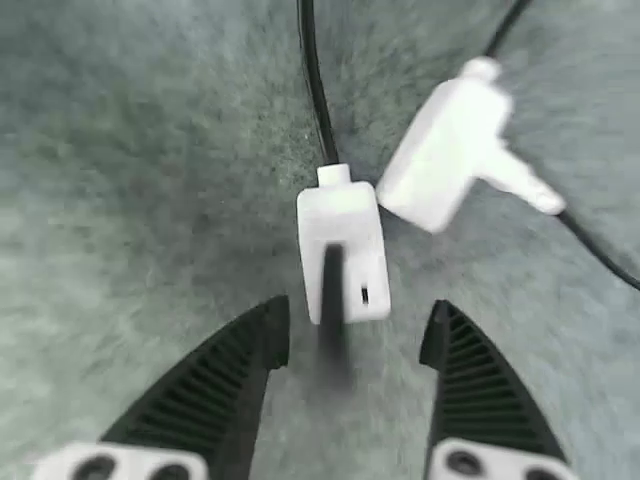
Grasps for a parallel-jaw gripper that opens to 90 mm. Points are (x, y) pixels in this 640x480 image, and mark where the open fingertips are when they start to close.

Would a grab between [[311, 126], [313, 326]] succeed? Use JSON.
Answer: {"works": true}

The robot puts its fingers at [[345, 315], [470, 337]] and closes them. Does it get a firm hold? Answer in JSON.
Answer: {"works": false, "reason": "finger_hits_object"}

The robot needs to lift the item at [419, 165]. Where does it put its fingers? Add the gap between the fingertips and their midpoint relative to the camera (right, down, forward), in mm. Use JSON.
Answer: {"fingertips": [[350, 118], [431, 249]], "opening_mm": 57, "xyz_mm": [23, -20, 164]}

